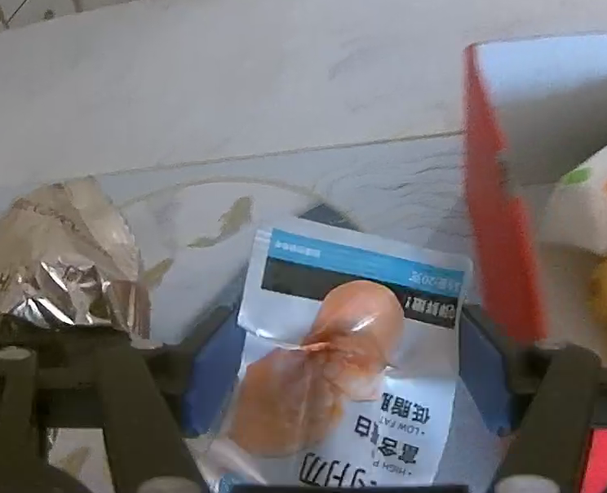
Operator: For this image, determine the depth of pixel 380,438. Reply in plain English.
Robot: The distance from the camera to pixel 380,438 is 14.0 centimeters.
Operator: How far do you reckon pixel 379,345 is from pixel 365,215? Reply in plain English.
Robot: The estimated distance from pixel 365,215 to pixel 379,345 is 23.9 centimeters.
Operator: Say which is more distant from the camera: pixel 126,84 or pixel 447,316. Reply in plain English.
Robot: Comparing how far pixel 126,84 and pixel 447,316 are from the camera, the farther is pixel 126,84.
